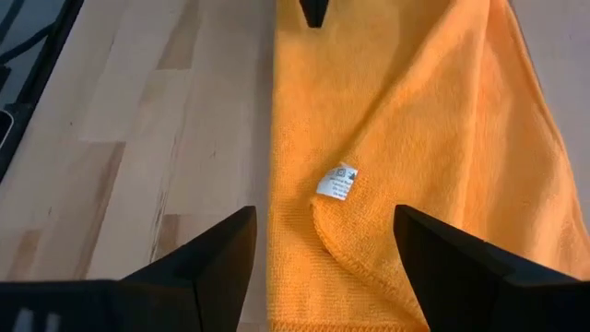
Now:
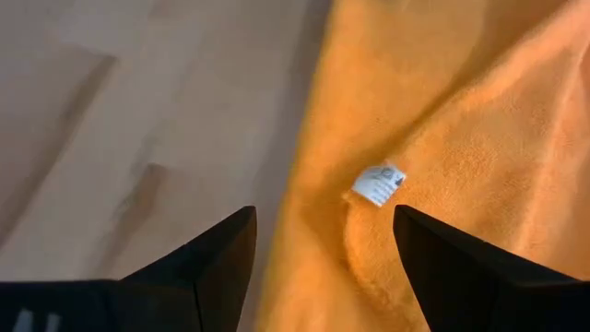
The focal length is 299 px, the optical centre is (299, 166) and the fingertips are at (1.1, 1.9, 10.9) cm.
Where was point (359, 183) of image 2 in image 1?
[321, 186]
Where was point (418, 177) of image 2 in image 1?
[369, 168]
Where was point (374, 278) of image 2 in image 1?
[350, 255]
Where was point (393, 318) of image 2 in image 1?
[369, 280]
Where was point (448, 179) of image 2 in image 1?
[394, 163]
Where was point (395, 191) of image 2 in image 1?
[352, 184]
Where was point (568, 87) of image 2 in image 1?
[478, 61]
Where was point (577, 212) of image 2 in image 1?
[509, 158]
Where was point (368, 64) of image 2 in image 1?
[311, 89]
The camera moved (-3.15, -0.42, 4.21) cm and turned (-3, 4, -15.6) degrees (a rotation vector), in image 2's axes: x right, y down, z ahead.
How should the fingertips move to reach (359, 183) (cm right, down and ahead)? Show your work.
Match in image 1: (321, 186)
Lens distortion: small
Corrected for the turn = (321, 186) rotated by (3, -4, 15.6) degrees = (296, 173)
Parallax in x = 296 - 359 = -63 px
Pixels from centre = 296 - 299 = -3 px
Depth = (focal length * move right - pixels from centre * move ahead) / parallax = (299 * (-3.15) - (-3) * 4.21) / (-63) = (-941.85 - (-12.63)) / (-63) = -929.22 / (-63) = 14.7 cm
Right of the camera = (x - centre x) * depth / focal length = (359 - 299) * 14.7 / 299 = 2.9 cm
Down from the camera = (y - centre y) * depth / focal length = (183 - 166) * 14.7 / 299 = 0.8 cm
From the fingertips = (right, down, depth) - fingertips = (2.9, 0.8, 14.7) - (1.1, 1.9, 10.9) = (1.8, -1.1, 3.8) cm
Is that point where the fingertips would close? no
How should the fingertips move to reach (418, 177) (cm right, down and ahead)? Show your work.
Match in image 1: (369, 168)
Lens distortion: small
Corrected for the turn = (369, 168) rotated by (3, -4, 15.6) degrees = (347, 168)
Parallax in x = 347 - 418 = -71 px
Pixels from centre = 347 - 299 = 48 px
Depth = (focal length * move right - pixels from centre * move ahead) / parallax = (299 * (-3.15) - 48 * 4.21) / (-71) = (-941.85 - 202.08) / (-71) = -1143.93 / (-71) = 16.1 cm
Right of the camera = (x - centre x) * depth / focal length = (418 - 299) * 16.1 / 299 = 6.4 cm
Down from the camera = (y - centre y) * depth / focal length = (177 - 166) * 16.1 / 299 = 0.6 cm
From the fingertips = (right, down, depth) - fingertips = (6.4, 0.6, 16.1) - (1.1, 1.9, 10.9) = (5.3, -1.3, 5.2) cm
Is that point where the fingertips would close? no
